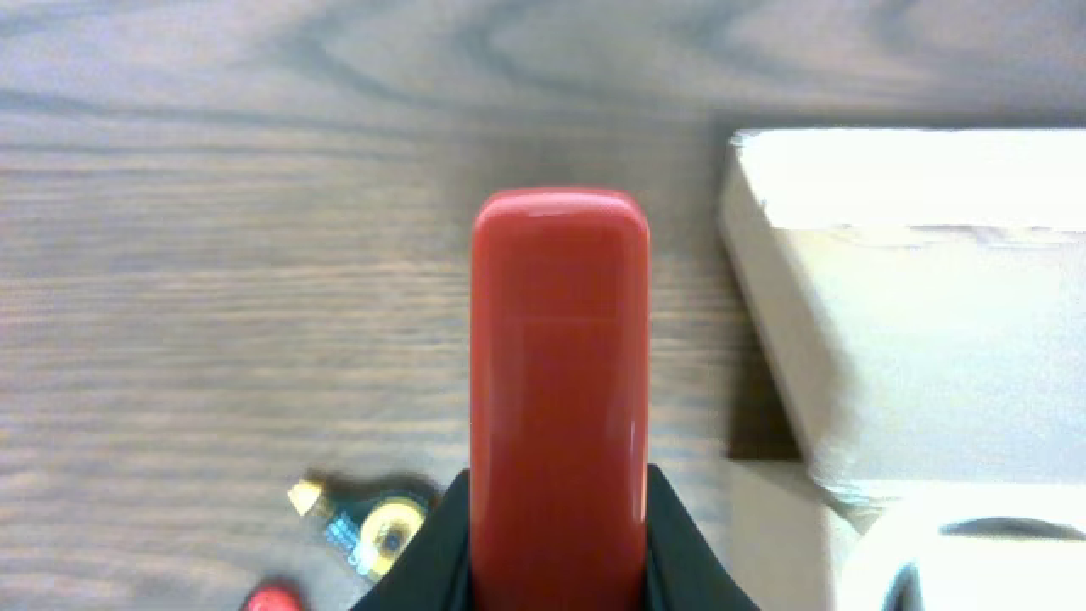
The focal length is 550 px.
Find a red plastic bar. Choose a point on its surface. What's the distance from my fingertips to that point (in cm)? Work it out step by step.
Where the fingertips would meet: pixel (543, 501), depth ≈ 9.5 cm
Red plastic bar: pixel (560, 246), depth ≈ 6.3 cm
Forward = object depth - fingertip depth = 6.3 - 9.5 = -3.2 cm
Right of the fingertips ≈ 0.2 cm
Down from the fingertips ≈ -4.1 cm
Total distance = sqrt(forward^2 + right^2 + down^2) = sqrt((-3.2)^2 + 0.2^2 + (-4.1)^2) = 5.2 cm
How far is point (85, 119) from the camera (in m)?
0.271
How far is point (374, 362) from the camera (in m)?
0.251
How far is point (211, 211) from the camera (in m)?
0.263
